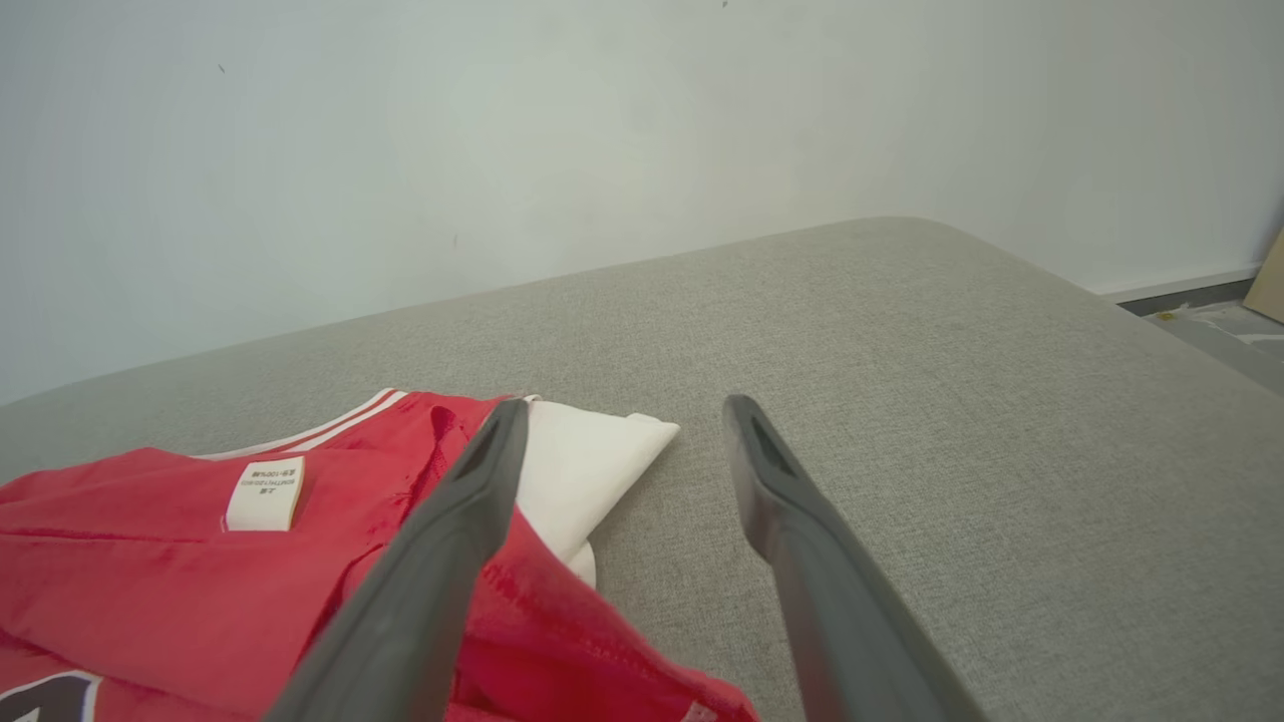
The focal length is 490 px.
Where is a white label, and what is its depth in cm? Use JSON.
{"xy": [265, 494], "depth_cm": 19.3}
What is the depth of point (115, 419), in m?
0.339
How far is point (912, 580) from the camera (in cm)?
16.9
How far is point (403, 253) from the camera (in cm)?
62.9
